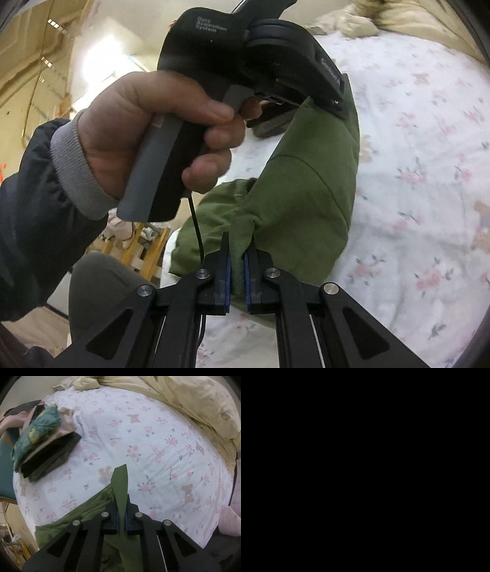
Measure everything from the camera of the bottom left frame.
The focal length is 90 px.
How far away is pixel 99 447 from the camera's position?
305mm

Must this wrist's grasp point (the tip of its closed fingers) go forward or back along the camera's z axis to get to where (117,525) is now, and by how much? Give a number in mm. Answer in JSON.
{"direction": "back", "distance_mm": 61}

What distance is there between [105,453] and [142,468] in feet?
0.420

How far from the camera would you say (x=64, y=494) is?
25.8 cm

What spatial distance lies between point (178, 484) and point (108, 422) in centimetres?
34.3

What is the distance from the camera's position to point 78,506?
24.1 centimetres

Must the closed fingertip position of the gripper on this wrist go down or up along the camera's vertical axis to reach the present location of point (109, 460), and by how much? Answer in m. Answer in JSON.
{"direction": "up", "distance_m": 0.073}

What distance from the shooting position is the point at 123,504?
0.093 m

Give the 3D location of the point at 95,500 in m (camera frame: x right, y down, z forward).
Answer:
(-0.069, 0.076, 0.242)

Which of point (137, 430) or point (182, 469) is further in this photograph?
point (137, 430)

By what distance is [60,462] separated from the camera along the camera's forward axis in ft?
0.916

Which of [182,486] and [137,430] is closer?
[182,486]

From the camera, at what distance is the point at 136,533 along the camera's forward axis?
66 millimetres

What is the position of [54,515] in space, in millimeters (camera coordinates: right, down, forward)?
(-224, 143, 232)

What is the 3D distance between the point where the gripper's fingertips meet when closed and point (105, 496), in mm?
123

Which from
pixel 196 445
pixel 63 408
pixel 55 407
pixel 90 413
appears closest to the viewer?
pixel 55 407

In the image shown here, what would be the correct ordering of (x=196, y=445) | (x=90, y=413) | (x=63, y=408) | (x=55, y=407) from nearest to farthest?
(x=55, y=407), (x=63, y=408), (x=196, y=445), (x=90, y=413)

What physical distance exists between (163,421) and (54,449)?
438mm

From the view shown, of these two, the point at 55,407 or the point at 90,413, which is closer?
the point at 55,407

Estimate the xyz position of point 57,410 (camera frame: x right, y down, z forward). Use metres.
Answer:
(-0.219, -0.217, 0.210)

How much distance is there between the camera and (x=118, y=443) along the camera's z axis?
0.993 feet

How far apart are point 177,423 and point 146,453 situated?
25.1 cm

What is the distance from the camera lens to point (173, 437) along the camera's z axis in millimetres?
303

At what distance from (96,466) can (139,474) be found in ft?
0.438

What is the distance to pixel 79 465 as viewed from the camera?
0.949 feet

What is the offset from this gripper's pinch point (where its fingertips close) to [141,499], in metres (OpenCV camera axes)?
(0.058, 0.040, 0.122)

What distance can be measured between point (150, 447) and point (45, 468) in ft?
1.259
